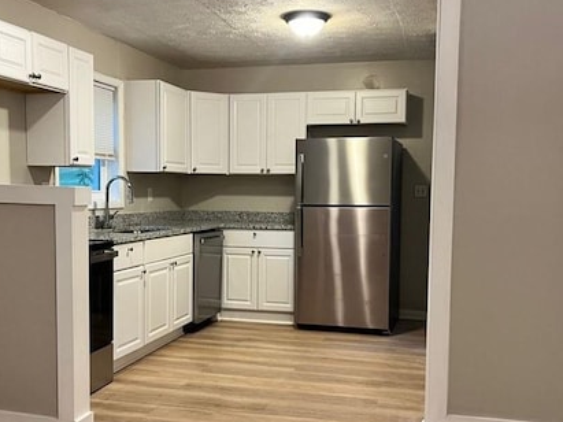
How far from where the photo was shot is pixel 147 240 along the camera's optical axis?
448 cm

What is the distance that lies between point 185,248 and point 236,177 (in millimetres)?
1479

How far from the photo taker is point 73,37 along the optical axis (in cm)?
466

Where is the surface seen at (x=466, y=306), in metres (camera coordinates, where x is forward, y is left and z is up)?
(3.19, -0.90, -0.46)

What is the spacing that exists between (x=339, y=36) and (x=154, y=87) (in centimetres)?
155

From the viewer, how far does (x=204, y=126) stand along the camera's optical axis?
19.9 ft

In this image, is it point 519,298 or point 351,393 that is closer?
point 519,298

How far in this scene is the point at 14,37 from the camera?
3.54 m

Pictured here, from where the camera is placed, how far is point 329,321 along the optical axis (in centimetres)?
545

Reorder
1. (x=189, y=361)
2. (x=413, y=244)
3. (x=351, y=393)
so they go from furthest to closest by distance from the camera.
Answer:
(x=413, y=244) > (x=189, y=361) > (x=351, y=393)

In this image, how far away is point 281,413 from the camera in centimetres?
347

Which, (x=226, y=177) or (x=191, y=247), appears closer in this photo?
(x=191, y=247)

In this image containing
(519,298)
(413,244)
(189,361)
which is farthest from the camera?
(413,244)

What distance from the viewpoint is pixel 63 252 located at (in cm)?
306

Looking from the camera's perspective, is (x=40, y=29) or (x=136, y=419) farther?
(x=40, y=29)

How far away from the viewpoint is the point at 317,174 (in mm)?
5415

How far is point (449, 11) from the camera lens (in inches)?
124

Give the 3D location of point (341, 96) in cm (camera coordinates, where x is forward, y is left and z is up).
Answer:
(585, -53, 100)

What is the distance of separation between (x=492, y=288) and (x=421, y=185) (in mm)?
2942

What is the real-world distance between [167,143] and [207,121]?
2.01 ft

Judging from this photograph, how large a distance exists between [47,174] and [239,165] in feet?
7.21

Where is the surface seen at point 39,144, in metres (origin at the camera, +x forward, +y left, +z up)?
(4.09, 1.49, 0.41)

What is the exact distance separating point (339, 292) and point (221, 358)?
4.17ft
